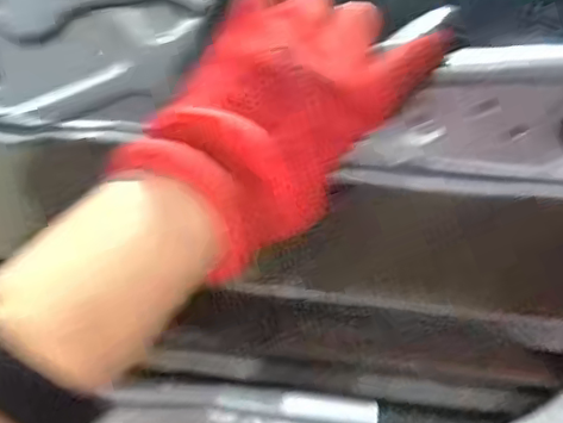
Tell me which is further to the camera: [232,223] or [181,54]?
[181,54]

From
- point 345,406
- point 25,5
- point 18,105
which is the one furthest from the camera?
point 345,406

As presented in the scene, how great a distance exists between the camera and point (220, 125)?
0.264 meters

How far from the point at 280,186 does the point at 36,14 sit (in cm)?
14.1

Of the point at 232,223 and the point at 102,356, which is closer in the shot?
the point at 102,356

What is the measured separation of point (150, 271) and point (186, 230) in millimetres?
19

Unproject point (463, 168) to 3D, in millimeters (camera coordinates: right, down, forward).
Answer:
(96, -23, 365)

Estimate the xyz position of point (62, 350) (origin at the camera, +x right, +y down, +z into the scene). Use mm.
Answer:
(-71, 45, 232)

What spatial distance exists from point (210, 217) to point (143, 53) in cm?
11.1

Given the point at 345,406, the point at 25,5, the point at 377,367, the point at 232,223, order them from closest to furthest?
the point at 232,223 → the point at 25,5 → the point at 345,406 → the point at 377,367

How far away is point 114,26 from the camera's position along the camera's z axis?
32.4cm

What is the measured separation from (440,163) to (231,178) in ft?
0.482

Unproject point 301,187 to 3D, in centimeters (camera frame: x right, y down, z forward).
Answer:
(0.8, -1.0, 28.2)

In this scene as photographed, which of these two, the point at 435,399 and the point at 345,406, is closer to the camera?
the point at 345,406

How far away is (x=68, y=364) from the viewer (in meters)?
0.233

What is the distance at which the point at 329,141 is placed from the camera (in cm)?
27.9

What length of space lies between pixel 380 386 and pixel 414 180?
236mm

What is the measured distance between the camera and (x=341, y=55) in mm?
283

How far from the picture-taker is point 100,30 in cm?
32.6

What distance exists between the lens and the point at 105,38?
0.328m

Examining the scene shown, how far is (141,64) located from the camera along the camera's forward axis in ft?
1.089

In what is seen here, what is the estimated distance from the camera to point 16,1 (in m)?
0.306

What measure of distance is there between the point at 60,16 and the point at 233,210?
0.428ft
